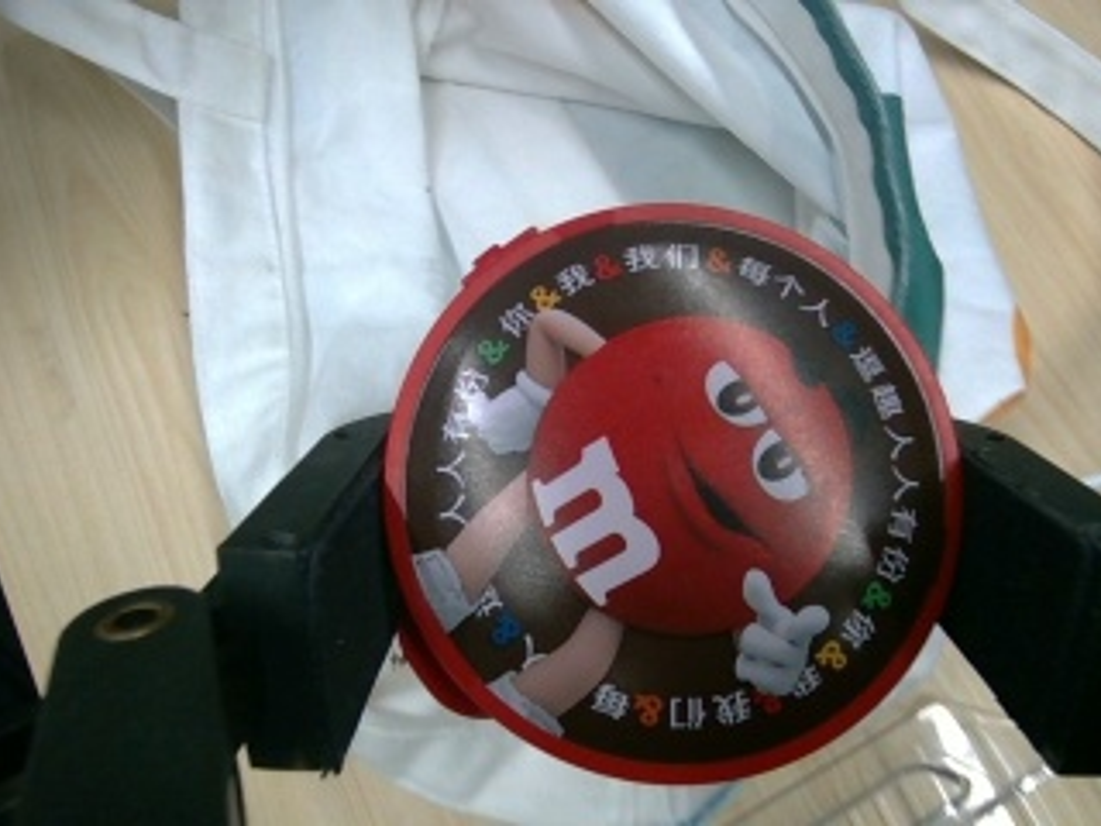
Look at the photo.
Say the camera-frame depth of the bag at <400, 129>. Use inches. In camera coordinates, the bag at <400, 129> has a depth of 11 inches.
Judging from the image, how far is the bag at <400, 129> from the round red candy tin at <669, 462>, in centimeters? In the real scene, the bag at <400, 129> and the round red candy tin at <669, 462> are separated by 24 centimeters, point to point.
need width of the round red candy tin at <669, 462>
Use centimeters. The true width of the round red candy tin at <669, 462> is 6 centimeters.
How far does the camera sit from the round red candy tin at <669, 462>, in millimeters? Along the camera's viewing axis, the round red candy tin at <669, 462> is 79 millimeters out.
